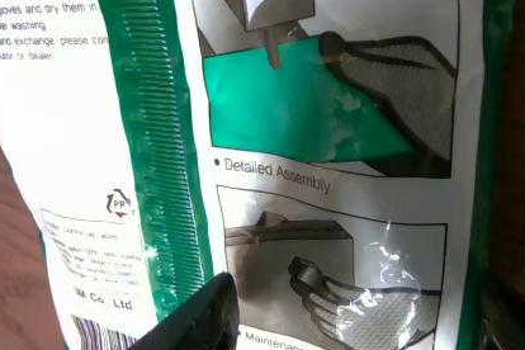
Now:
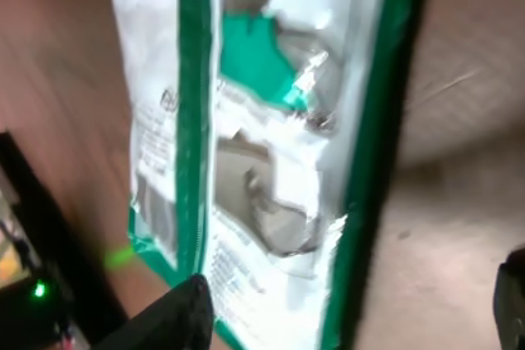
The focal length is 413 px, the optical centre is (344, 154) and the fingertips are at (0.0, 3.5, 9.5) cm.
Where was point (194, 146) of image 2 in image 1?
[183, 252]
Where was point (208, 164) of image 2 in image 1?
[214, 267]
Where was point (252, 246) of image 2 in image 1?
out of view
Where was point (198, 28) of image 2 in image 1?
[159, 86]
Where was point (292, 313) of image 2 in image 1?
out of view
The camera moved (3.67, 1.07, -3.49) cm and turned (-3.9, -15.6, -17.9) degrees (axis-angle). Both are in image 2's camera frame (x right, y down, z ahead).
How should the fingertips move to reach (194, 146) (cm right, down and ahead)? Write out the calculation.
Match in image 1: (183, 252)
Lens distortion: small
Corrected for the turn = (183, 252) rotated by (3.9, 15.6, 17.9) degrees = (286, 184)
Disparity in x = 286 − 194 = 92 px
Pixels from centre = 286 − 344 = -58 px
Depth = (focal length × move right − pixels from centre × move ahead) / disparity = (413 × 3.67 − (-58) × (-3.49)) / 92 = (1515.71 − 202.42) / 92 = 1313.29 / 92 = 14.3 cm
Right of the camera = (x − centre x) × depth / focal length = (194 − 344) × 14.3 / 413 = -5.2 cm
Down from the camera = (y − centre y) × depth / focal length = (146 − 154) × 14.3 / 413 = -0.3 cm
Offset = (right, down, depth) − fingertips = (-5.2, -0.3, 14.3) − (0.0, 3.5, 9.5) = (-5.2, -3.8, 4.8) cm
Between the fingers? no
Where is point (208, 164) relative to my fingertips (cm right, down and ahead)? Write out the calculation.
Match in image 1: (214, 267)
Lens distortion: small
Corrected for the turn = (214, 267) rotated by (3.9, 15.6, 17.9) degrees = (308, 207)
Disparity in x = 308 − 208 = 100 px
Pixels from centre = 308 − 344 = -36 px
Depth = (focal length × move right − pixels from centre × move ahead) / disparity = (413 × 3.67 − (-36) × (-3.49)) / 100 = (1515.71 − 125.64) / 100 = 1390.07 / 100 = 13.9 cm
Right of the camera = (x − centre x) × depth / focal length = (208 − 344) × 13.9 / 413 = -4.6 cm
Down from the camera = (y − centre y) × depth / focal length = (164 − 154) × 13.9 / 413 = 0.3 cm
Offset = (right, down, depth) − fingertips = (-4.6, 0.3, 13.9) − (0.0, 3.5, 9.5) = (-4.6, -3.2, 4.4) cm
Between the fingers? no
